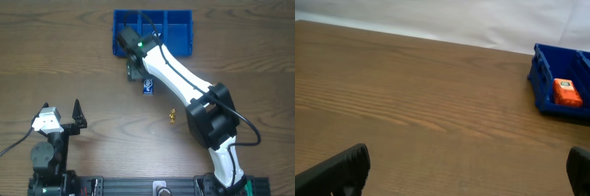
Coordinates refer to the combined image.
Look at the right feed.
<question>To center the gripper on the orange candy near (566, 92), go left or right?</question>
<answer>right</answer>
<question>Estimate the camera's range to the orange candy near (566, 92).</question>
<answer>~374 millimetres</answer>
